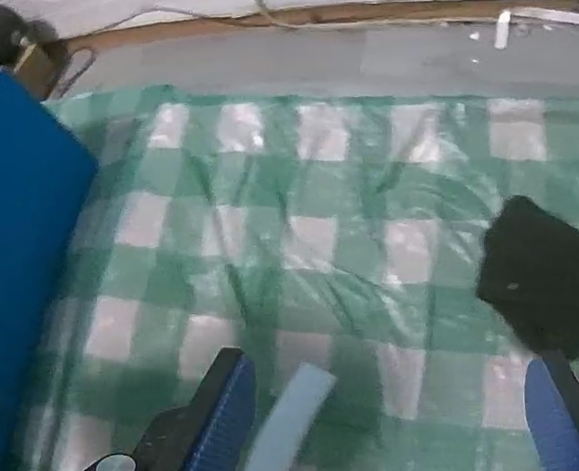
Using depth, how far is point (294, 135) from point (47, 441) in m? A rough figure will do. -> approx. 0.24 meters
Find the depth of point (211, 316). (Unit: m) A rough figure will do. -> approx. 0.30 meters
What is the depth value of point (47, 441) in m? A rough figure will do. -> approx. 0.29 meters
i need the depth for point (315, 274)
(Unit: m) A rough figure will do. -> approx. 0.30 meters
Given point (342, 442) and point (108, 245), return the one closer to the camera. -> point (342, 442)
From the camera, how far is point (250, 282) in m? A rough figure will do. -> approx. 0.30 meters
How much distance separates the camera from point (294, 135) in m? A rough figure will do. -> approx. 0.33 meters
